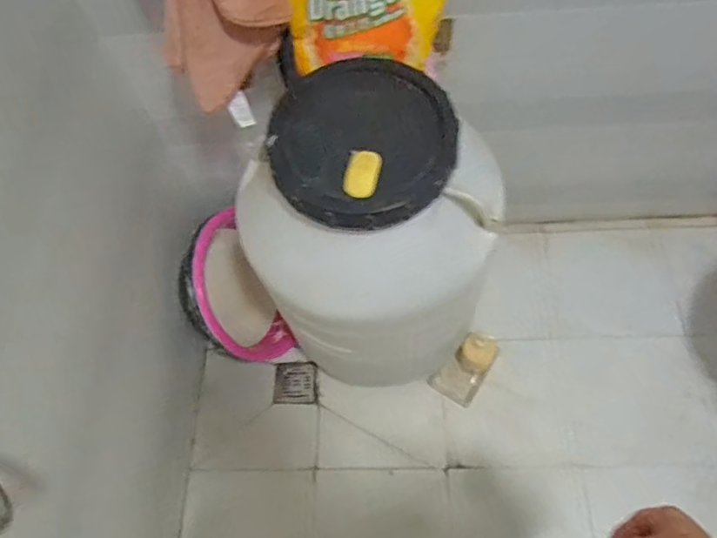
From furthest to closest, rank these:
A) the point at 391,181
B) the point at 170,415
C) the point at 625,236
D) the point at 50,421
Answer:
1. the point at 625,236
2. the point at 170,415
3. the point at 50,421
4. the point at 391,181

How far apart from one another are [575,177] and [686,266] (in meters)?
0.441

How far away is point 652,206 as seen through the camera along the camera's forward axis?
5.179 feet

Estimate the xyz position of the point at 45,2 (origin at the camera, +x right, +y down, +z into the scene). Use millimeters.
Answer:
(-452, -385, 794)

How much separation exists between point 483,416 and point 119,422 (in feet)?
2.560

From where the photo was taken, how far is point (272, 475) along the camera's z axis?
125.4 centimetres

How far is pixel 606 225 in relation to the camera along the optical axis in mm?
1671

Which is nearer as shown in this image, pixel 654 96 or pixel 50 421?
pixel 50 421

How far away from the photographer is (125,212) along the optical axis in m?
1.043

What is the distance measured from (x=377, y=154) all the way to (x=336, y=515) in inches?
33.57

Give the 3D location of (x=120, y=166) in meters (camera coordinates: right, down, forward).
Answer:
(-0.439, -0.189, 1.015)

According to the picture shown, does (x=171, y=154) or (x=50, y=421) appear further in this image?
(x=171, y=154)

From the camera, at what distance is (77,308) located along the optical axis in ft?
2.944

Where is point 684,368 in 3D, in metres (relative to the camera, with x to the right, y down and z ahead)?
(0.769, 0.235, 1.299)

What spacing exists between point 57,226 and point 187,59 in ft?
1.072

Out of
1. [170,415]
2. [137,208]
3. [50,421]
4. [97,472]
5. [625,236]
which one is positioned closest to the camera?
[50,421]

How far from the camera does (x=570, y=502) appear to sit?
1.193 metres

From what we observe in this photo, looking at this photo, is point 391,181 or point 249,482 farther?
point 249,482

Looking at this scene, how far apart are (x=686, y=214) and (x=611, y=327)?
1.389 ft

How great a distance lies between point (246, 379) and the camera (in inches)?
54.48

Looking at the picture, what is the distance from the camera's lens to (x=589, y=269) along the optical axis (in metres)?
1.426

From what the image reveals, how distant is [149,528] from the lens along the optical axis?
3.607 ft

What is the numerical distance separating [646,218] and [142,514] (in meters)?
1.504
